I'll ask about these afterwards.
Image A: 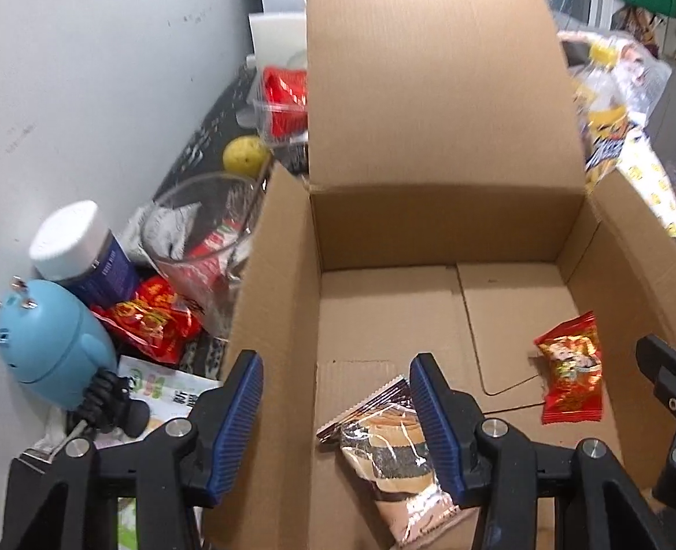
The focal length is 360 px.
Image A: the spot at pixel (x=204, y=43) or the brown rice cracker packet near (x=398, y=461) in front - the brown rice cracker packet near (x=398, y=461)
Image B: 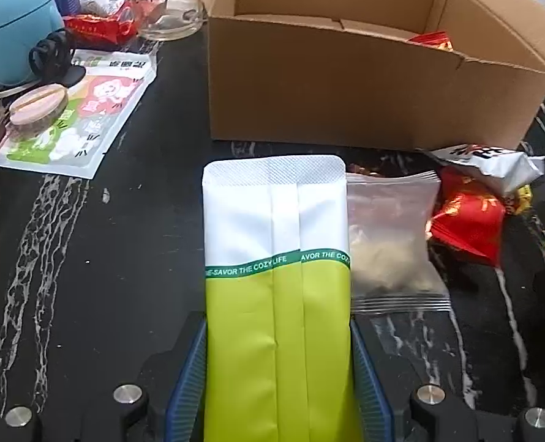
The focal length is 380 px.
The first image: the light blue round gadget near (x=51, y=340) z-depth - 17.7 cm
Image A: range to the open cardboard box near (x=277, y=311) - 17.1 cm
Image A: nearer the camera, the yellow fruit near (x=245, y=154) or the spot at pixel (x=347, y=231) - the spot at pixel (x=347, y=231)
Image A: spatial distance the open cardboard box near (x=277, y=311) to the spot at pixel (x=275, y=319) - 0.5 cm
